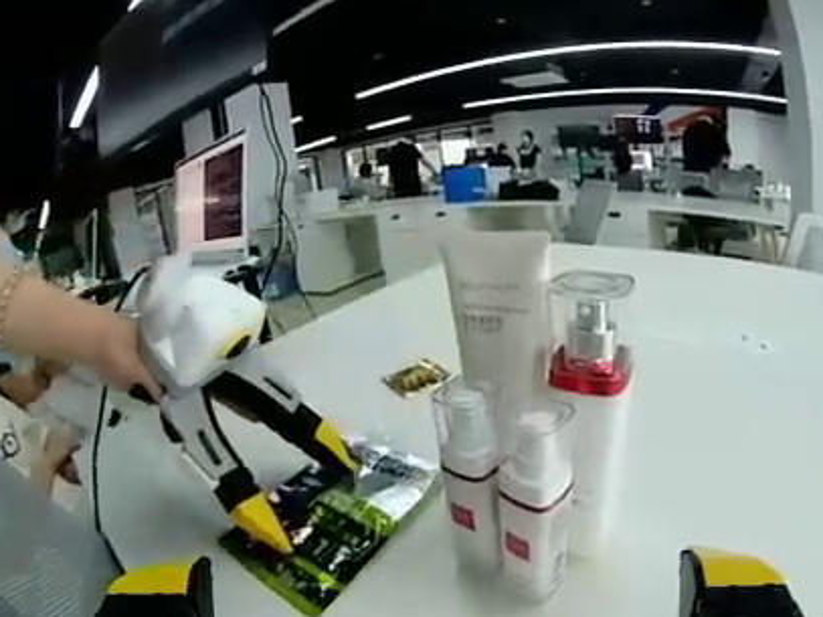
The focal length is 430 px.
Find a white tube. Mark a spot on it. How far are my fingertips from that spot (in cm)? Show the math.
Where the fingertips would meet: at (480, 546), depth: about 12.8 cm
White tube: at (498, 270), depth: about 20.4 cm
Forward = object depth - fingertip depth = 20.4 - 12.8 = 7.6 cm
Right of the fingertips: about 1.5 cm
Down from the fingertips: about -10.5 cm
Straight-line distance = sqrt(forward^2 + right^2 + down^2) = sqrt(7.6^2 + 1.5^2 + (-10.5)^2) = 13.0 cm
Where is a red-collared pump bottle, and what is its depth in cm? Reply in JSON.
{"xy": [593, 369], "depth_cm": 18.7}
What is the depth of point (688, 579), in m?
0.086
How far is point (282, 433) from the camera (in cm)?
31.2
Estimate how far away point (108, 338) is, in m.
0.236
